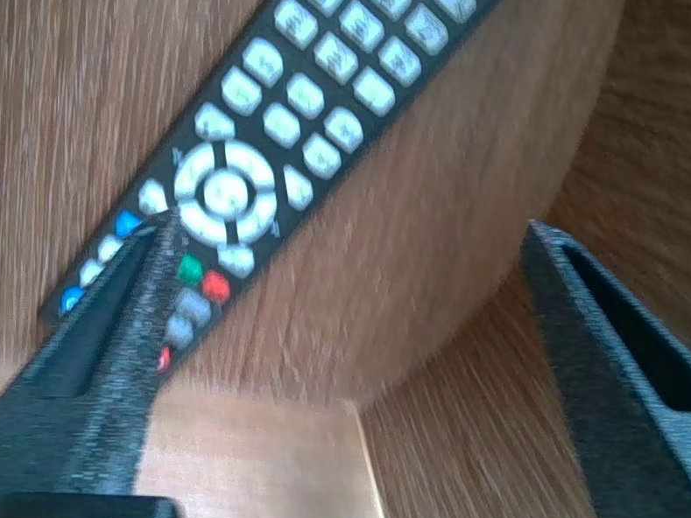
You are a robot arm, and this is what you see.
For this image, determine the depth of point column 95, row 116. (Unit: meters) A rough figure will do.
0.17 m

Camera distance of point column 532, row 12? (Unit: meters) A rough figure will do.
0.18 m

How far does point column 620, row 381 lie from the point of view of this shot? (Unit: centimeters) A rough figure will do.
8 cm

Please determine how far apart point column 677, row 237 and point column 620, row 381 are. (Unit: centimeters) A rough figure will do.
8 cm

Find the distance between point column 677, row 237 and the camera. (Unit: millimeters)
149 mm

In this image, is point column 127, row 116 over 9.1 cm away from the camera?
yes

